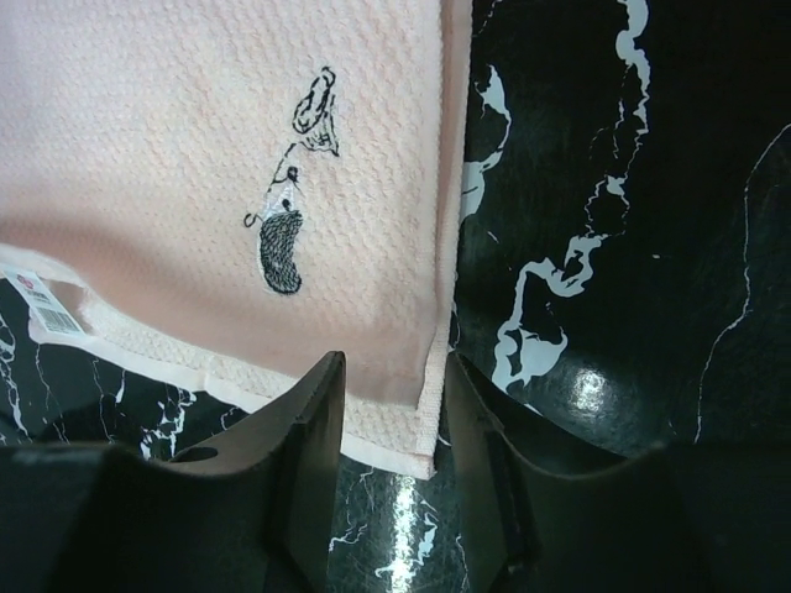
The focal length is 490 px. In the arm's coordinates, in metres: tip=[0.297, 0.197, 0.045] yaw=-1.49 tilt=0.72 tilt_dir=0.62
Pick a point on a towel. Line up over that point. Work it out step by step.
Towel: at (231, 173)
Going straight down, the gripper lands at: (424, 339)
Error right in the image ≈ -0.078 m
Error up in the image ≈ 0.057 m
Image right, in the arm's axes = (cos(yaw), sin(yaw)) = (cos(-1.49), sin(-1.49)) = (0.081, -0.997)
Image up, in the arm's axes = (-sin(yaw), cos(yaw)) = (0.997, 0.081)
Move = error right × image right + error up × image up = -0.078 × (0.081, -0.997) + 0.057 × (0.997, 0.081) = (0.051, 0.082) m
Target = tip + move = (0.297, 0.197) + (0.051, 0.082) = (0.348, 0.279) m
Length of the move = √(0.051² + 0.082²) = 0.097 m
Already lined up (within 0.02 m)? 0.097 ≥ 0.02, so no
